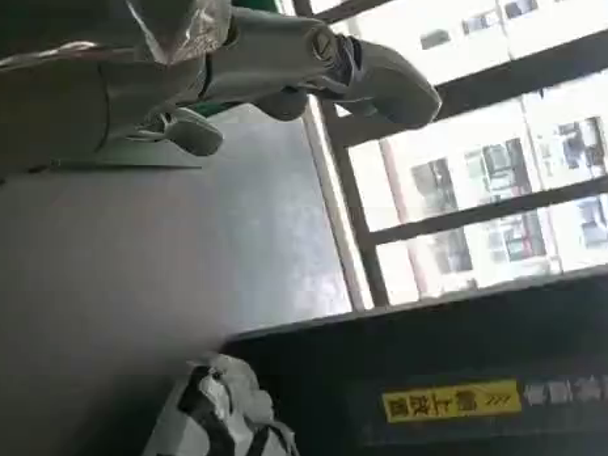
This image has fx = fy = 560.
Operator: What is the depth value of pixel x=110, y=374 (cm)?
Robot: I'd say 30.4 cm.
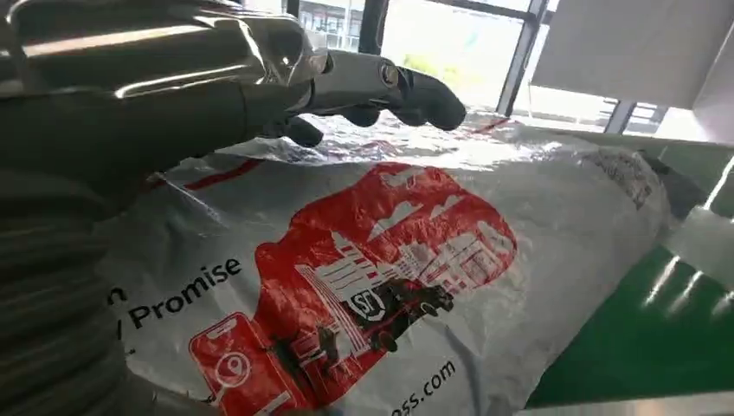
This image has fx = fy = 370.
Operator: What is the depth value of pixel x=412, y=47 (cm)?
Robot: I'd say 271.3 cm.
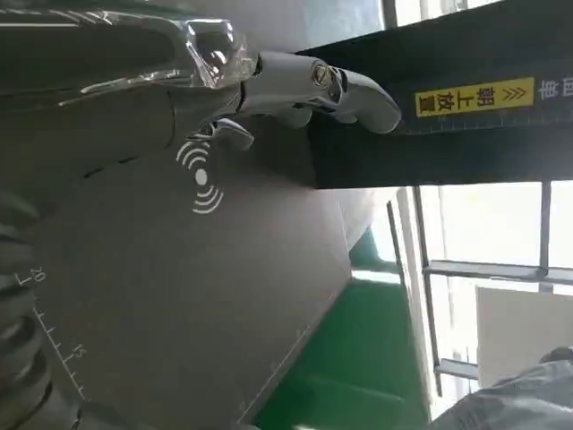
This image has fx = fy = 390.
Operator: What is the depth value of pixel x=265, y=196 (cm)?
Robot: I'd say 33.6 cm.
